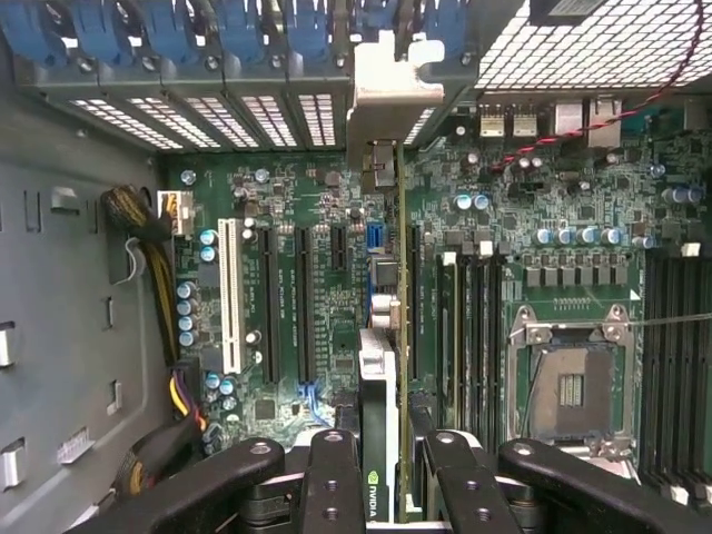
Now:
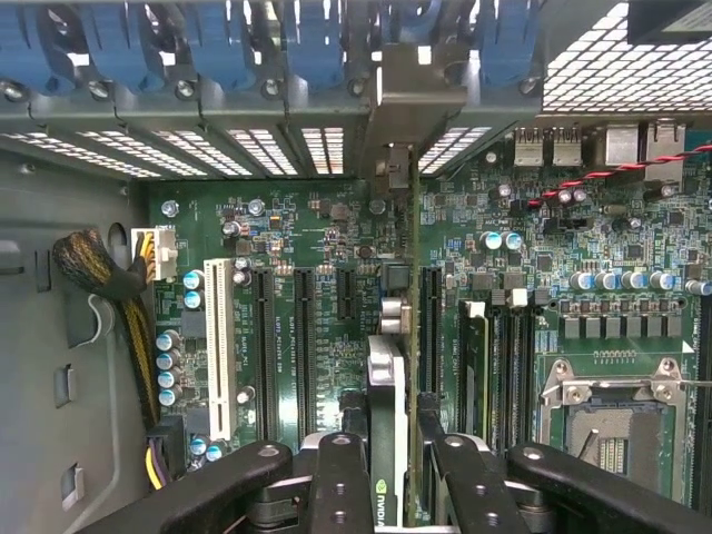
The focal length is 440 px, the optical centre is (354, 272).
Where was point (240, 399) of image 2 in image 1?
[249, 340]
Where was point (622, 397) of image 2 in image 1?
[578, 338]
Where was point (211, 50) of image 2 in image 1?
[234, 32]
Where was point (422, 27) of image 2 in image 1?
[385, 15]
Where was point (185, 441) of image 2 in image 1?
[201, 378]
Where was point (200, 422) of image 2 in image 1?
[215, 360]
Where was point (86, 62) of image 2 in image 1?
[139, 44]
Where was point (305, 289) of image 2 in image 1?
[304, 244]
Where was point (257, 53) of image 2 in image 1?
[266, 36]
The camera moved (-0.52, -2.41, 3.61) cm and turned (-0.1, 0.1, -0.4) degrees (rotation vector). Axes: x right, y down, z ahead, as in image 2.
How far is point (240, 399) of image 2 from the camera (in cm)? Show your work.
Match in image 1: (249, 340)
Lens distortion: small
With the camera's turn undone = (249, 340) rotated by (0.1, -0.1, 0.4) degrees = (248, 339)
Parallax in y = 339 - 399 = -60 px
Pixels from centre = 339 - 272 = 67 px
Depth = (focal length × move down - pixels from centre × move ahead) / parallax = (440 × (-2.41) - 67 × 3.61) / (-60) = (-1060.4 - 241.87) / (-60) = -1302.27 / (-60) = 21.7 cm
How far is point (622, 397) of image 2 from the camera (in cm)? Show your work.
Match in image 1: (578, 338)
Lens distortion: small
With the camera's turn undone = (578, 338) rotated by (0.1, -0.1, 0.4) degrees = (577, 339)
Parallax in y = 339 - 397 = -58 px
Pixels from centre = 339 - 272 = 67 px
Depth = (focal length × move down - pixels from centre × move ahead) / parallax = (440 × (-2.41) - 67 × 3.61) / (-58) = (-1060.4 - 241.87) / (-58) = -1302.27 / (-58) = 22.5 cm
